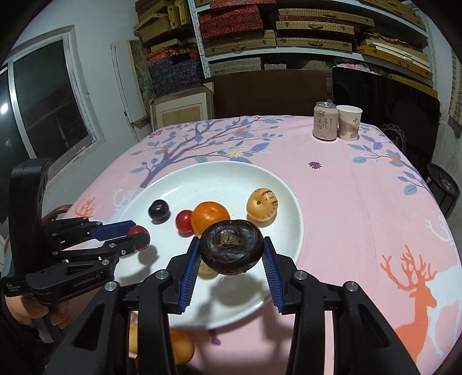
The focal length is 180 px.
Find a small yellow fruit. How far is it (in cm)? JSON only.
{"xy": [262, 203], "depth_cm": 20.9}
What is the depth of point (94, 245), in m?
0.241
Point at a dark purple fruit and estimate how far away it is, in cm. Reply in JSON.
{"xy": [230, 245], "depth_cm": 10.8}
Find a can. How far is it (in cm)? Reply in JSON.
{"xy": [326, 113], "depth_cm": 34.3}
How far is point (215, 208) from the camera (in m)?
0.204
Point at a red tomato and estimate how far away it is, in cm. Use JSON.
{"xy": [183, 218], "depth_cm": 22.2}
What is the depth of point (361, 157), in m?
0.307
